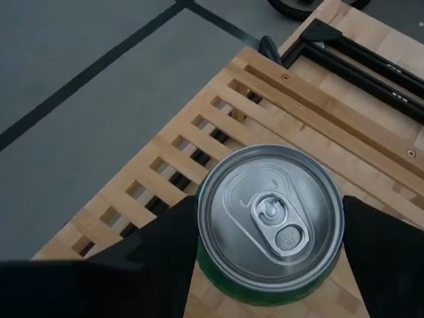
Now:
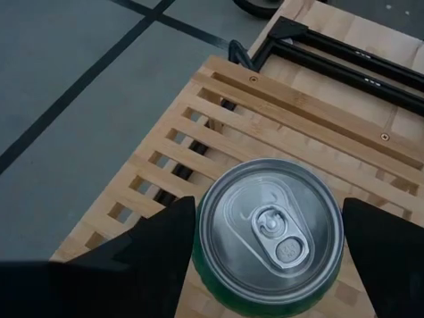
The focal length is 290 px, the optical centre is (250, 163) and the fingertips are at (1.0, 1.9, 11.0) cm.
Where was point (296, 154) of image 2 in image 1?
[315, 155]
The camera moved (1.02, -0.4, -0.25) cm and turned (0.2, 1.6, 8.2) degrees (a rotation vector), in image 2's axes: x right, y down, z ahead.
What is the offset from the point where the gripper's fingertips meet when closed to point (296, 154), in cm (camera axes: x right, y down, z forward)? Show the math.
Match in image 1: (315, 155)
Lens distortion: small
Without the rotation = (315, 155) rotated by (-0.2, -1.6, -8.2) degrees = (305, 147)
Parallax in x = 305 − 296 = 9 px, too small to triangulate
Depth by eye ≈ 26.0 cm
Right of the camera = (x − centre x) × depth / focal length = (296 − 250) × 26.0 / 290 = 4.1 cm
Down from the camera = (y − centre y) × depth / focal length = (154 − 163) × 26.0 / 290 = -0.8 cm
From the fingertips = (right, down, depth) − fingertips = (4.1, -0.8, 26.0) − (1.0, 1.9, 11.0) = (3.1, -2.7, 15.0) cm
Between the fingers? no
